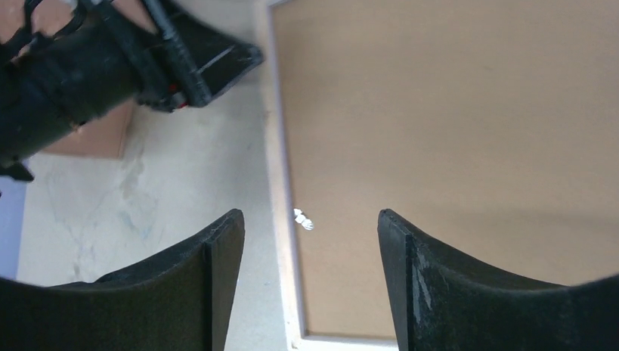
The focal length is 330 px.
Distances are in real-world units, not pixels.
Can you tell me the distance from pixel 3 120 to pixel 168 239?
0.22m

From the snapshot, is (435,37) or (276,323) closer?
(435,37)

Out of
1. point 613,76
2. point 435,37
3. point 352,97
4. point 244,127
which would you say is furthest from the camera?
point 244,127

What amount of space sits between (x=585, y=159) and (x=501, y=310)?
0.21 m

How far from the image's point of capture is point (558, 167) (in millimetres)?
211

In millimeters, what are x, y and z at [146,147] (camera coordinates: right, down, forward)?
(-205, -36, 415)

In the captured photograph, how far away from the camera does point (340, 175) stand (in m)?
0.28

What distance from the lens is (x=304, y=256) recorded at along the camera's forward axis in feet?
0.96

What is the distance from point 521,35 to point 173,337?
0.887 feet

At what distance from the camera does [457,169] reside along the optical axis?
238 millimetres

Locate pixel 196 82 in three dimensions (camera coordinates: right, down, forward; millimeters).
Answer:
(-83, -68, 242)

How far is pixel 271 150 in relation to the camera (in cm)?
32.0

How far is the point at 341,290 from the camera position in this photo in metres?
0.27

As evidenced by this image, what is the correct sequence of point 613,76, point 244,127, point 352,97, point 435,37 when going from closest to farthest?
point 613,76 → point 435,37 → point 352,97 → point 244,127

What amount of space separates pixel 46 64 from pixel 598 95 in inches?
13.79

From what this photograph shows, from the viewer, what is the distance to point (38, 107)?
209mm

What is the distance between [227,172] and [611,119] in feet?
1.03

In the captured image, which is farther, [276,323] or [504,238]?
[276,323]

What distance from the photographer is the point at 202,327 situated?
0.306 feet

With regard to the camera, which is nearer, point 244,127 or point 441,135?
point 441,135

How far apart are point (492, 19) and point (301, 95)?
16.2 cm

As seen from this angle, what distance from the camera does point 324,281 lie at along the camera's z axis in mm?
281

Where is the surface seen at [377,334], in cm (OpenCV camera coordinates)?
(5.5, 12.9, 26.1)
